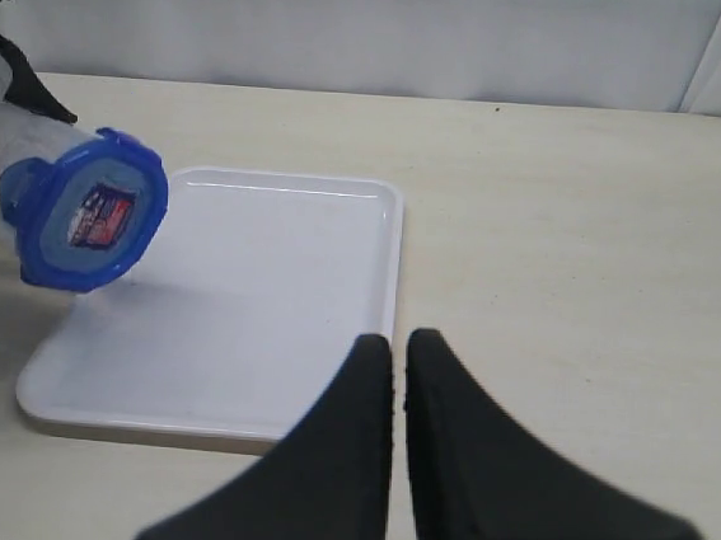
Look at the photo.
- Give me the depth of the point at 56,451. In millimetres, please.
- ~335 millimetres.
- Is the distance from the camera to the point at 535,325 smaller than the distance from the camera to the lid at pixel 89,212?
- No.
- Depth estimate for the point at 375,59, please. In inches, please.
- ~26.5 inches.
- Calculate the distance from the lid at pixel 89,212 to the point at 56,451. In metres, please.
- ~0.125 metres.
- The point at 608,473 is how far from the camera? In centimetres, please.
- ~33.2 centimetres.
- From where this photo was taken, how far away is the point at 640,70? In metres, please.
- ~0.652 metres.
